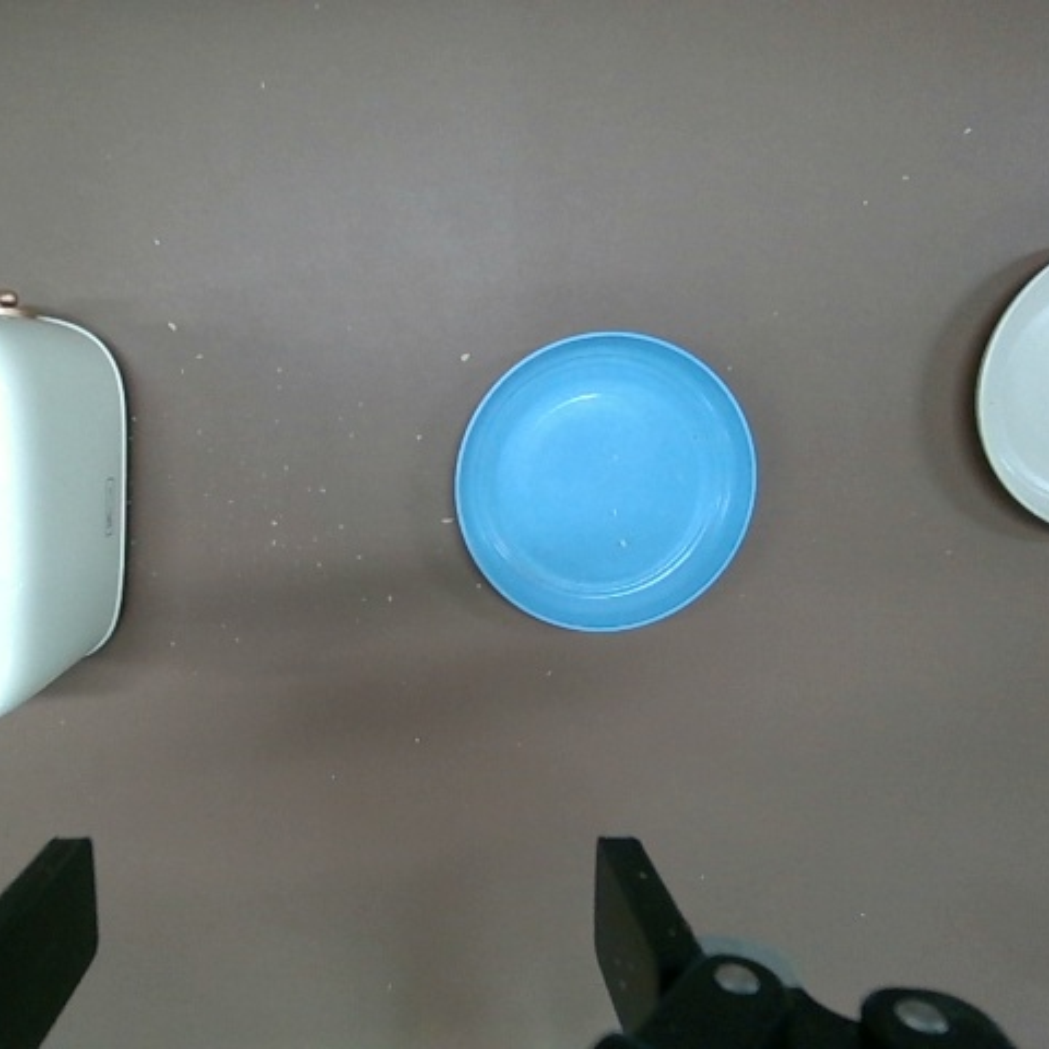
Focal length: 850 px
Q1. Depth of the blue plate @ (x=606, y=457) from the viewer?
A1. 57.1 centimetres from the camera.

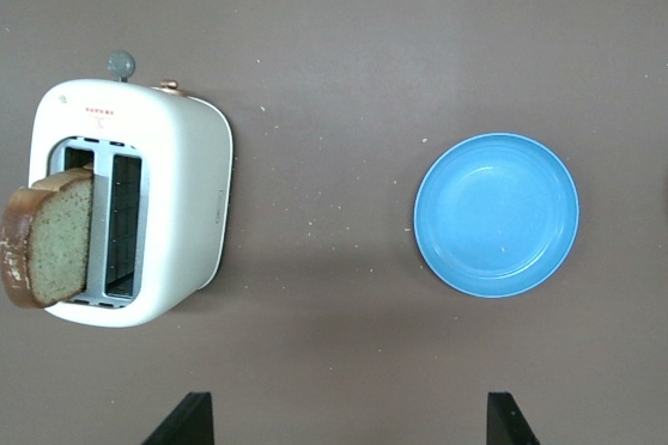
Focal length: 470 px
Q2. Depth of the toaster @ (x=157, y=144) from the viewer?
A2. 39.8 centimetres from the camera.

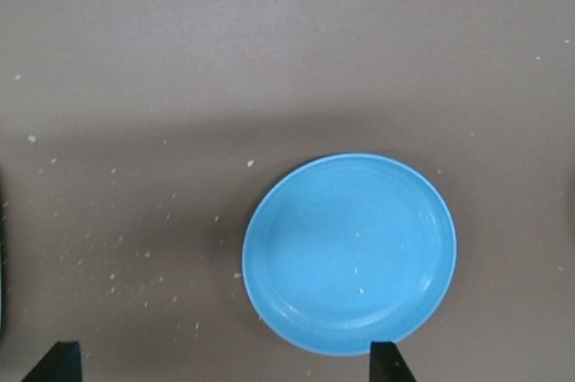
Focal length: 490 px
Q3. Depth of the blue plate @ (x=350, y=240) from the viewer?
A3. 46.2 centimetres from the camera.

